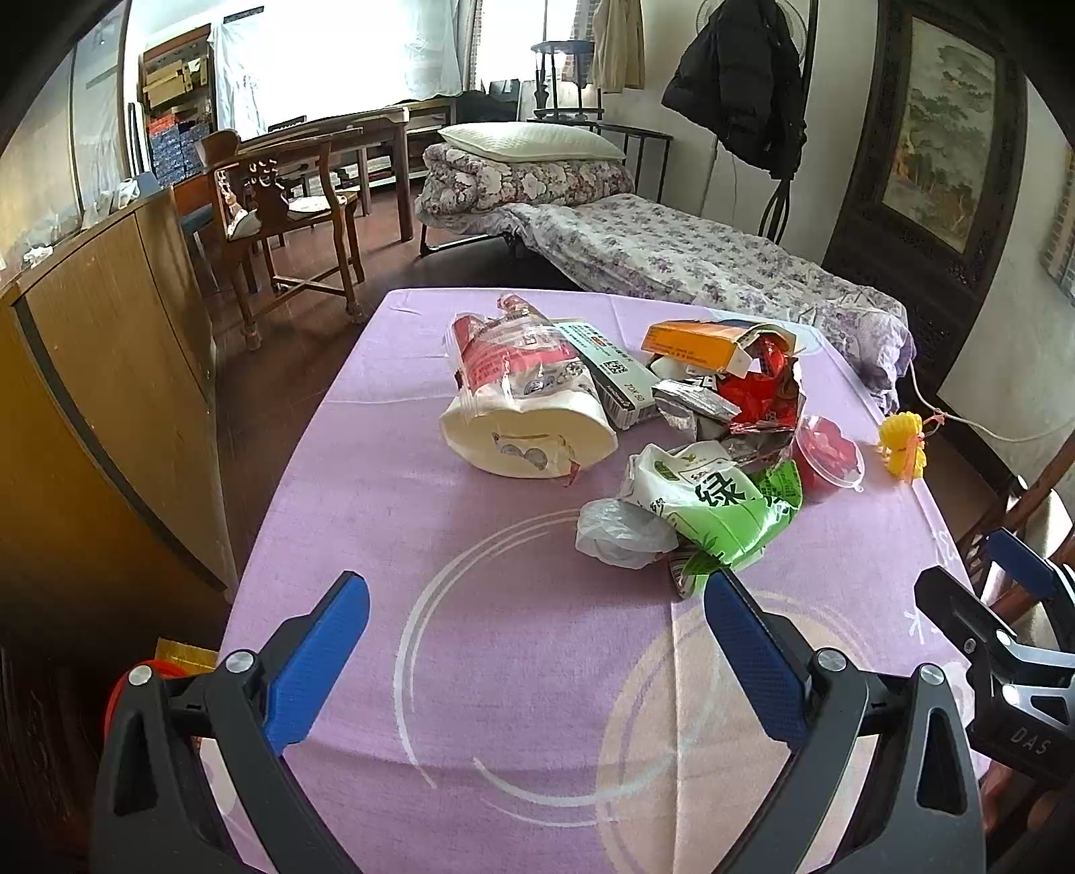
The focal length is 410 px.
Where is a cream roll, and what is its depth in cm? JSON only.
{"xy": [525, 410], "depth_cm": 19.3}
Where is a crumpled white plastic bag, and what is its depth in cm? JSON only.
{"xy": [621, 530], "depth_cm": 16.5}
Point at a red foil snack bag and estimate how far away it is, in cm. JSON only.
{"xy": [759, 397], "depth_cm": 21.1}
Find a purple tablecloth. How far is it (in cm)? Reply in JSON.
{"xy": [377, 538], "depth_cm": 19.7}
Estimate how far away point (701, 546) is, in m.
0.139
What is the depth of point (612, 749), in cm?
13.4
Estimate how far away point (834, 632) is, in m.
0.164
